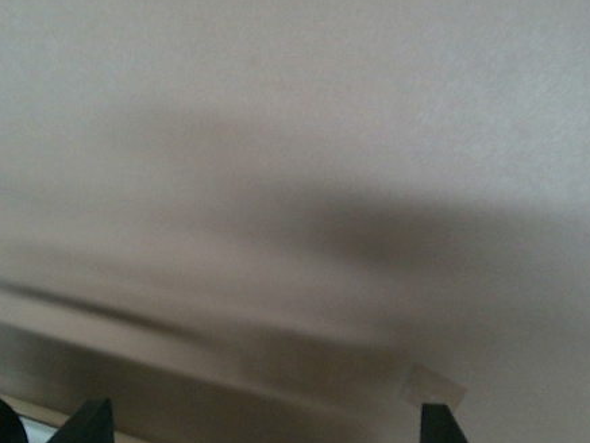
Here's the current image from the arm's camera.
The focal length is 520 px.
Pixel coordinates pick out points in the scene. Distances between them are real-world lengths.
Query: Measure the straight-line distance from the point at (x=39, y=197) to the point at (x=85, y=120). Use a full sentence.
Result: A straight line from the point at (x=39, y=197) to the point at (x=85, y=120) would be 6.1 cm long.
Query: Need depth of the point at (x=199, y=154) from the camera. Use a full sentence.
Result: The distance from the camera to the point at (x=199, y=154) is 29.6 cm.
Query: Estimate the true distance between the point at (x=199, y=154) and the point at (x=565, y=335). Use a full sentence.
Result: distance from the point at (x=199, y=154) to the point at (x=565, y=335) is roughly 21.1 cm
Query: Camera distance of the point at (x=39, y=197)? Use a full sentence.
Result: The range from the camera to the point at (x=39, y=197) is 33.4 cm.
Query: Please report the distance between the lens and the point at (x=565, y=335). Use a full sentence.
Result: The picture puts the point at (x=565, y=335) at a depth of 24.6 cm.
